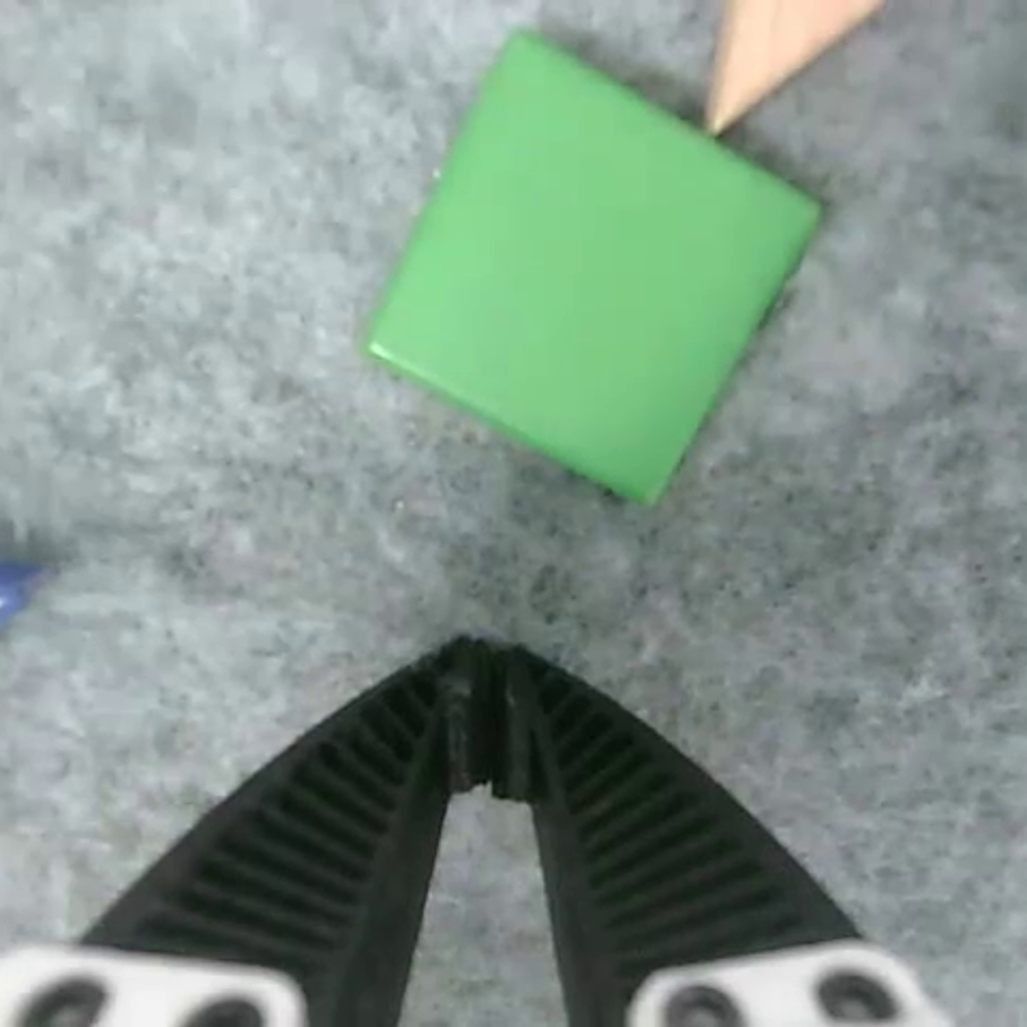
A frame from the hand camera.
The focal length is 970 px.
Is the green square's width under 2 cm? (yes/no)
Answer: No.
